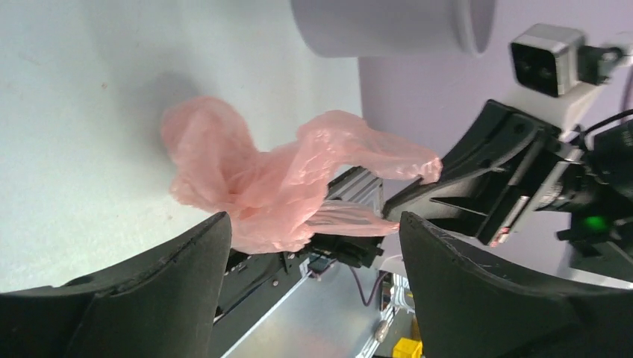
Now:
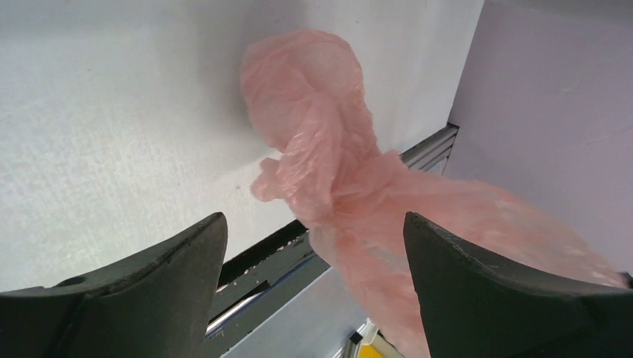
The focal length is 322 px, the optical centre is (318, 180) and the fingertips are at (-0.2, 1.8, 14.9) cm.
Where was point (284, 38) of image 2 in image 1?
[186, 104]
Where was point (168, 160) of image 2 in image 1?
[106, 198]
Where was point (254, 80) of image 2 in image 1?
[171, 131]
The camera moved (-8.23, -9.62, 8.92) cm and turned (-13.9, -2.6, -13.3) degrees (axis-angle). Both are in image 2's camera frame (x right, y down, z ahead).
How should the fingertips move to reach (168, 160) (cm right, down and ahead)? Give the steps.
In image 1: (106, 198)
Lens distortion: small
With the camera's turn undone = (106, 198) rotated by (13.9, 2.6, 13.3) degrees = (130, 72)
Shift in y = 72 − 160 = -88 px
Pixels from centre = 72 − 180 = -108 px
Depth = (focal length × move down − pixels from centre × move ahead) / shift = (322 × (-9.62) − (-108) × 8.92) / (-88) = (-3097.64 − (-963.36)) / (-88) = -2134.28 / (-88) = 24.3 cm
Right of the camera = (x − centre x) × depth / focal length = (168 − 318) × 24.3 / 322 = -11.3 cm
Down from the camera = (y − centre y) × depth / focal length = (160 − 180) × 24.3 / 322 = -1.5 cm
From the fingertips = (right, down, depth) − fingertips = (-11.3, -1.5, 24.3) − (-0.2, 1.8, 14.9) = (-11.1, -3.3, 9.4) cm
If I closed now, would that point be between the fingertips? no
